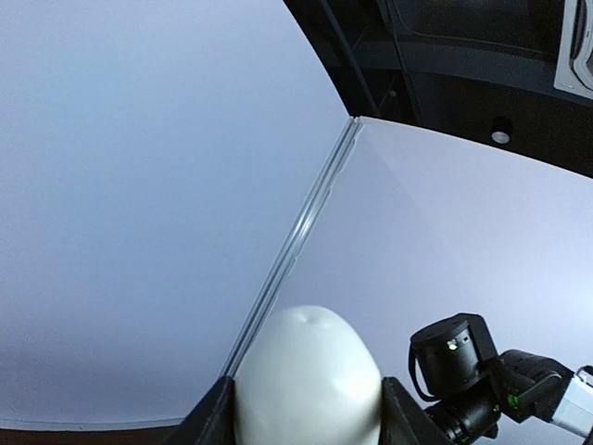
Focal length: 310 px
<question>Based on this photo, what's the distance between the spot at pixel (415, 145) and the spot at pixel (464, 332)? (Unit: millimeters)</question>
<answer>636 millimeters</answer>
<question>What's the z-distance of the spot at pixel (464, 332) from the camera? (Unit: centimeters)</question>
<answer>24.1 centimeters</answer>
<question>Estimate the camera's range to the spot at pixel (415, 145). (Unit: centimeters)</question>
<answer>77.0 centimeters</answer>
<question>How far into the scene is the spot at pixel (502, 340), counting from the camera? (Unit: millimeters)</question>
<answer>519 millimeters</answer>
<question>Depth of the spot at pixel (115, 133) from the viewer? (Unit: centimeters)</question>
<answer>39.0 centimeters</answer>
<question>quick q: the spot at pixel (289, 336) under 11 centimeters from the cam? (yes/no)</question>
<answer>yes</answer>
